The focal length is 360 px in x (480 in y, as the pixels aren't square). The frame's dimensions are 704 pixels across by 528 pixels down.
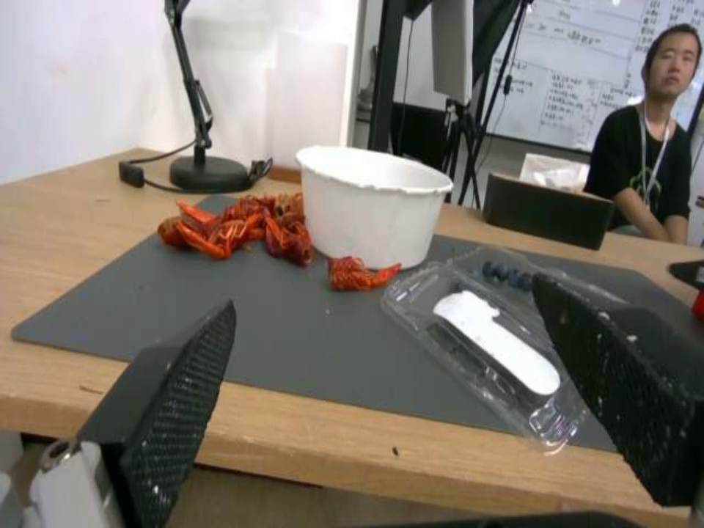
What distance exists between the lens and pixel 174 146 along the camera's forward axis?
0.840m

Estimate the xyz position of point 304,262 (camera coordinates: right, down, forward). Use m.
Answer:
(-0.054, -0.005, 0.448)

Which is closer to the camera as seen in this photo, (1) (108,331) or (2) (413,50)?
(1) (108,331)

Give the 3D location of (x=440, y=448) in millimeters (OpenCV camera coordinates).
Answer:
(66, 95, 251)

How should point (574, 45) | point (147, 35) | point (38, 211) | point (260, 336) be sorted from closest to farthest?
1. point (260, 336)
2. point (38, 211)
3. point (147, 35)
4. point (574, 45)

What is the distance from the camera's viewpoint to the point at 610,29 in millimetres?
2287

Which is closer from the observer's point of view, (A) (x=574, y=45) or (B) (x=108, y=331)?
(B) (x=108, y=331)

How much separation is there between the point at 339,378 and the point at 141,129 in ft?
2.553

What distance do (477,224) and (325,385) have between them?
1.797ft

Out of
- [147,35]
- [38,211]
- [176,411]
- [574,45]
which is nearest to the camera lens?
[176,411]

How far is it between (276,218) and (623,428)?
0.513 metres

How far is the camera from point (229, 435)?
0.776ft

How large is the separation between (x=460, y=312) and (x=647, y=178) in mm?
1887

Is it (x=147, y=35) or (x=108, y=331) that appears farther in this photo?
(x=147, y=35)

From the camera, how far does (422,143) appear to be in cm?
263.3

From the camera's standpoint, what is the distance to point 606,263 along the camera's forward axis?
65.4 centimetres

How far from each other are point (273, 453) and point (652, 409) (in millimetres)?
211

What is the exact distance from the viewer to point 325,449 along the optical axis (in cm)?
23.8

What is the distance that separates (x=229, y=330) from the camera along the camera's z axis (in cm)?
11.4

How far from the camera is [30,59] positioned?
79.0 centimetres

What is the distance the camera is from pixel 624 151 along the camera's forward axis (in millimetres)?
1681

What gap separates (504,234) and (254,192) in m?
0.499

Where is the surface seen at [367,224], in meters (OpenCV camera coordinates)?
(0.024, -0.040, 0.441)
